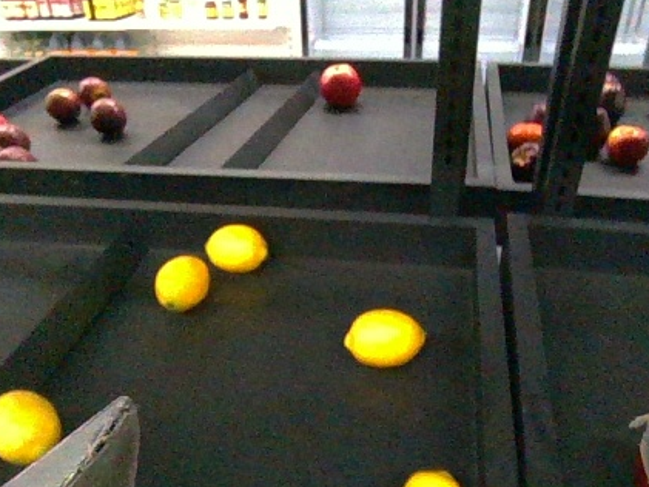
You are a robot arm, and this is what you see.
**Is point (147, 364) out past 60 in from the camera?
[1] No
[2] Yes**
1

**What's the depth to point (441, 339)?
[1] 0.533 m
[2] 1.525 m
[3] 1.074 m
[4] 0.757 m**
4

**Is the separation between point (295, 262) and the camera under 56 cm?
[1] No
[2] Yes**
1

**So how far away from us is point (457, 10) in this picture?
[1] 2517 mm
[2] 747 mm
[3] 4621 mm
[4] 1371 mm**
2

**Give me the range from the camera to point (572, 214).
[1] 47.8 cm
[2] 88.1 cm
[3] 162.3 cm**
2

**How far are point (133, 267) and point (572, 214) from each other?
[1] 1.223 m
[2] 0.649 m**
2

